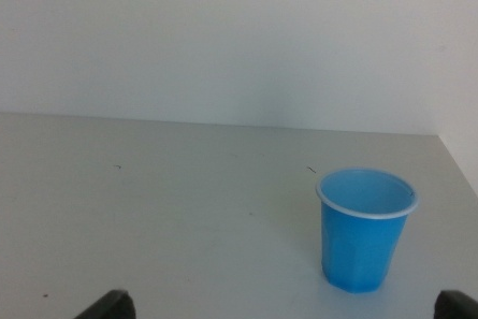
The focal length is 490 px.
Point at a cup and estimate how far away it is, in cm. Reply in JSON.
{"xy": [366, 230], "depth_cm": 32.6}
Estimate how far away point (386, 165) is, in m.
0.56
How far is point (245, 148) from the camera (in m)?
0.57
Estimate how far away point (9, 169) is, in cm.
49.1
